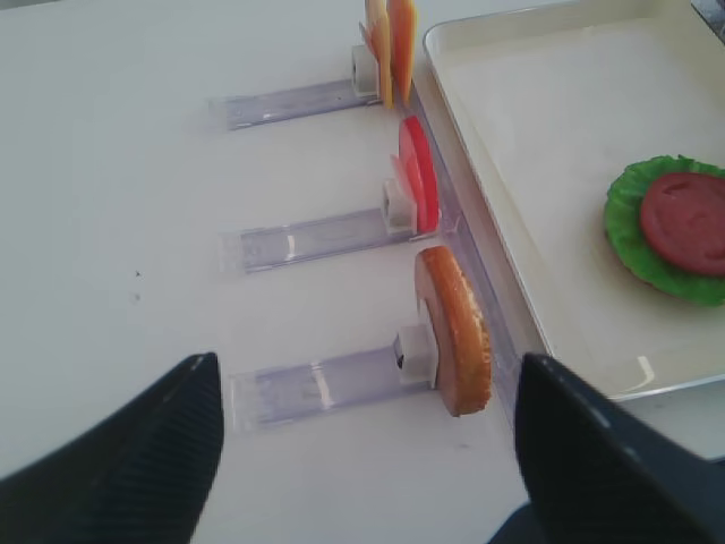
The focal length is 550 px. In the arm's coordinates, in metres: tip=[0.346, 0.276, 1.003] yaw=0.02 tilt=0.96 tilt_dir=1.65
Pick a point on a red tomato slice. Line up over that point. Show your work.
Red tomato slice: at (683, 204)
Spot straight below the gripper: (399, 520)
Offset right in the picture ≈ 0.206 m
Offset up in the picture ≈ 0.191 m
Picture right, in the arm's axes = (cos(yaw), sin(yaw)) = (cos(0.02), sin(0.02)) = (1.000, 0.020)
Picture up, in the arm's axes = (-sin(yaw), cos(yaw)) = (-0.020, 1.000)
Move = offset right × picture right + offset up × picture up = 0.206 × (1.000, 0.020) + 0.191 × (-0.020, 1.000) = (0.202, 0.195) m
Target = tip + move = (0.346, 0.276) + (0.202, 0.195) = (0.548, 0.471) m
Distance to move = √(0.202² + 0.195²) = 0.281 m
Already lined up (within 0.02 m)? 0.281 ≥ 0.02, so no
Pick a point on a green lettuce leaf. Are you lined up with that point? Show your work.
Green lettuce leaf: at (700, 289)
Spot straight below the gripper: (399, 520)
Offset right in the picture ≈ 0.201 m
Offset up in the picture ≈ 0.129 m
Picture right, in the arm's axes = (cos(yaw), sin(yaw)) = (cos(0.02), sin(0.02)) = (1.000, 0.020)
Picture up, in the arm's axes = (-sin(yaw), cos(yaw)) = (-0.020, 1.000)
Move = offset right × picture right + offset up × picture up = 0.201 × (1.000, 0.020) + 0.129 × (-0.020, 1.000) = (0.198, 0.133) m
Target = tip + move = (0.346, 0.276) + (0.198, 0.133) = (0.544, 0.409) m
Distance to move = √(0.198² + 0.133²) = 0.239 m
Lined up (within 0.02 m)? 0.239 ≥ 0.02, so no
